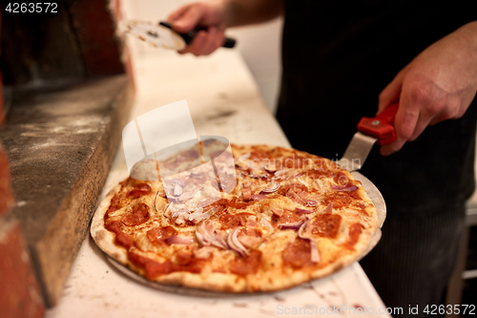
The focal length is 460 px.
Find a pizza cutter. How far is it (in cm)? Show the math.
Pixel: (163, 34)
Endpoints: (119, 28), (234, 45)
Apparent size = √((234 − 119)² + (45 − 28)²) = 116 px
True size ≈ 19.1 cm
Depth = focal length × true size ÷ apparent size = 460 × 19.1 ÷ 116 = 75.7 cm
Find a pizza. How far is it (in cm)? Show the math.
Pixel: (237, 222)
Endpoints: (91, 230), (377, 216)
Apparent size = √((377 − 91)² + (230 − 216)²) = 286 px
True size ≈ 30.4 cm
Depth = focal length × true size ÷ apparent size = 460 × 30.4 ÷ 286 = 48.9 cm
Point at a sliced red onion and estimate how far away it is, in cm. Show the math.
Pixel: (209, 235)
Endpoints: (198, 226), (226, 248)
Apparent size = √((226 − 198)² + (248 − 226)²) = 36 px
True size ≈ 3.6 cm
Depth = focal length × true size ÷ apparent size = 460 × 3.6 ÷ 36 = 46.0 cm
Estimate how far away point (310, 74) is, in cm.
79.5
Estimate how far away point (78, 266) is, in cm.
46.9
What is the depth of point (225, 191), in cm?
55.9
